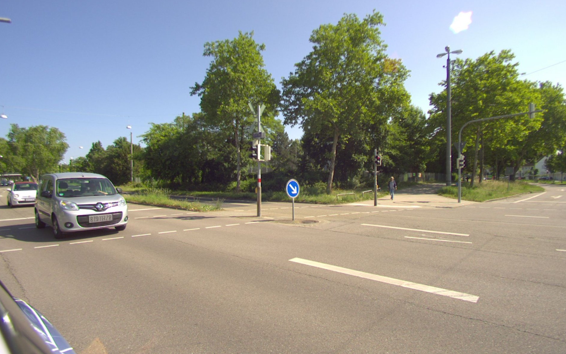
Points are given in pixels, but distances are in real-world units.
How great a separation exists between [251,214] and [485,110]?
2491 cm

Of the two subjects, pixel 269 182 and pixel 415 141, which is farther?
pixel 415 141

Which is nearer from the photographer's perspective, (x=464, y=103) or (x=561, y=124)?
(x=464, y=103)

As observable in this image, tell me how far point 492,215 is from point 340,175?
2006 centimetres

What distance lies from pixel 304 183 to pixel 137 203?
52.3 ft

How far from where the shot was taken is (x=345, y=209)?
592 inches

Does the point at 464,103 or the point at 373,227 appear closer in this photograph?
the point at 373,227

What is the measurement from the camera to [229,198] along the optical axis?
25.7 metres

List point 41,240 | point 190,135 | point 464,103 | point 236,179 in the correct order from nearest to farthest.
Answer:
point 41,240
point 464,103
point 190,135
point 236,179

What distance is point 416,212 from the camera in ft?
45.4

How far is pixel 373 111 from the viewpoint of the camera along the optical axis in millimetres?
22477

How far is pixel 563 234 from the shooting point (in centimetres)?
760

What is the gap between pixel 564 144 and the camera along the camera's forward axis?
149 ft

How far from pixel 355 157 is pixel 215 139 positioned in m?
16.3

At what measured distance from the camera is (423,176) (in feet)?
149

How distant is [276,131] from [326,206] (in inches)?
858

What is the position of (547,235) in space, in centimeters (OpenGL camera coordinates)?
(656, -141, -753)

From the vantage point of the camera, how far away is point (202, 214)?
1288cm

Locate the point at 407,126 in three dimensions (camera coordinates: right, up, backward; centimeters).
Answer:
(1654, 655, -3984)

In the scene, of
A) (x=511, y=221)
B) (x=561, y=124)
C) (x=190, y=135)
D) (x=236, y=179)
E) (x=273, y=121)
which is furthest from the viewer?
(x=561, y=124)

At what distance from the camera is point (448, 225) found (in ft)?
30.5

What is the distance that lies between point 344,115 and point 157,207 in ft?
49.3

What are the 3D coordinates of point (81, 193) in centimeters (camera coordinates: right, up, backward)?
(-678, -54, -993)
